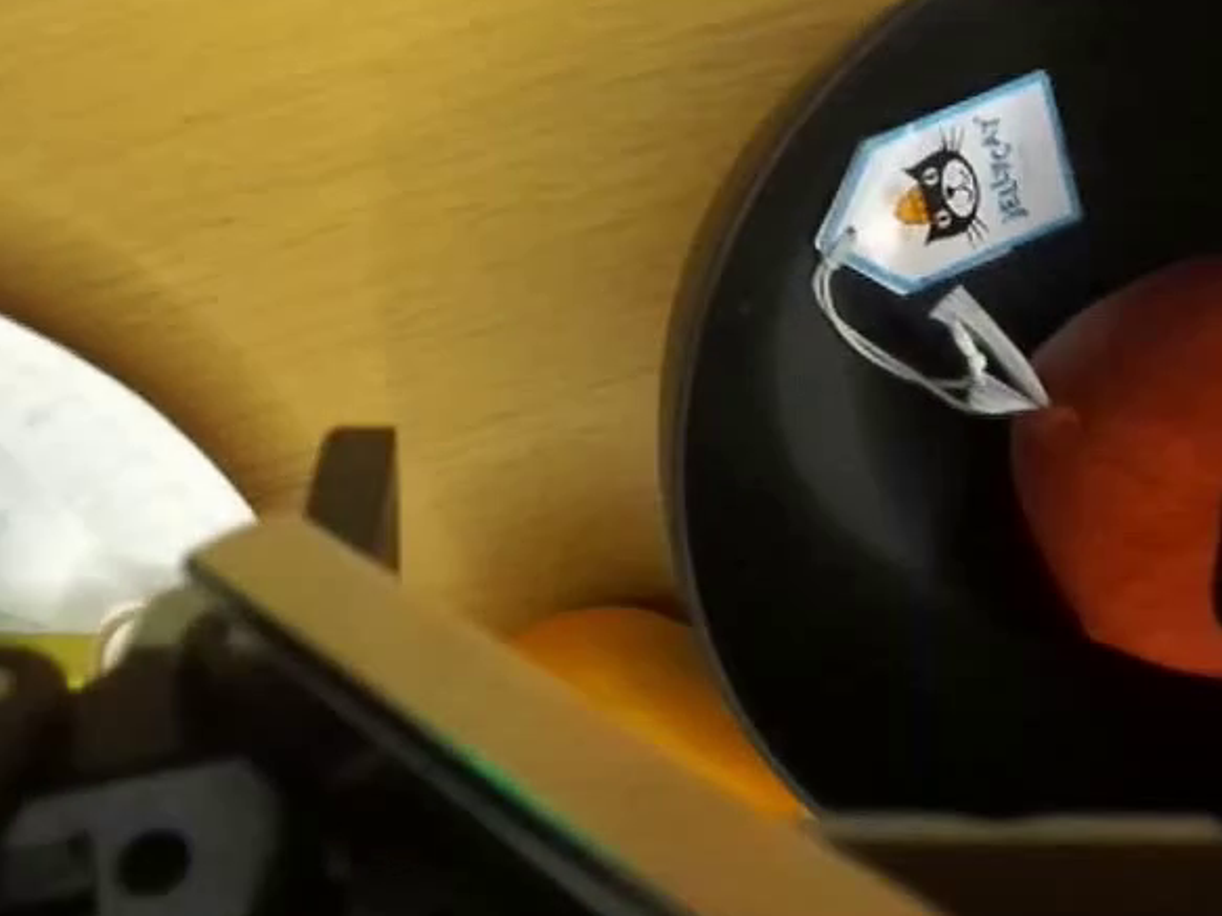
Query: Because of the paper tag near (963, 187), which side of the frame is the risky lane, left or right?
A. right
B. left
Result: A
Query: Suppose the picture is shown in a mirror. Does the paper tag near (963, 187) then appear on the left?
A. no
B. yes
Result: B
